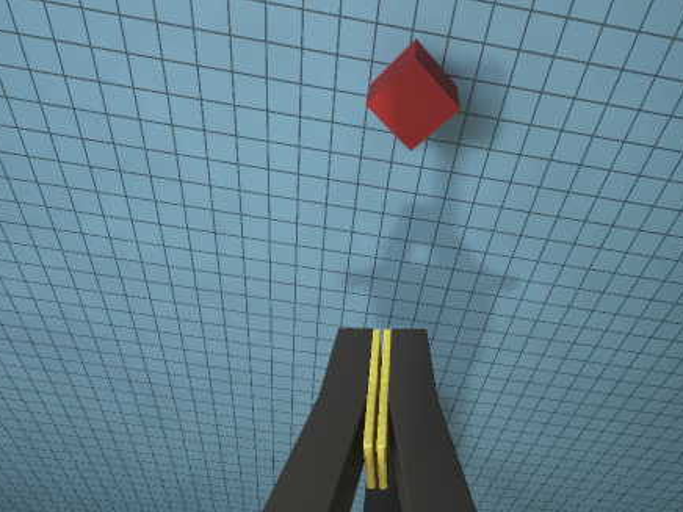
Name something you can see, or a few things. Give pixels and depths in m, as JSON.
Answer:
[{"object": "cube", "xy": [414, 96], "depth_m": 0.247}]

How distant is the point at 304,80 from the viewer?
28.7cm

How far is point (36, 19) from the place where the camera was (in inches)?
11.48

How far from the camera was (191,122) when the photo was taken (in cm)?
31.5

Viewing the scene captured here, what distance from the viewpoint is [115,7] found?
280mm

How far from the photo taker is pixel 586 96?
0.27 metres

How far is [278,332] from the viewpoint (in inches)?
16.65

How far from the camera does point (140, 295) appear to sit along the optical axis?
1.366 ft

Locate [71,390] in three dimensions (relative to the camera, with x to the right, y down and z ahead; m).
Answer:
(-0.265, 0.136, 0.515)

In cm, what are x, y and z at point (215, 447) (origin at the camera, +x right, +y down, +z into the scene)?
(-13.7, 21.4, 55.3)

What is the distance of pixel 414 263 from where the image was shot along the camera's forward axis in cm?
35.6
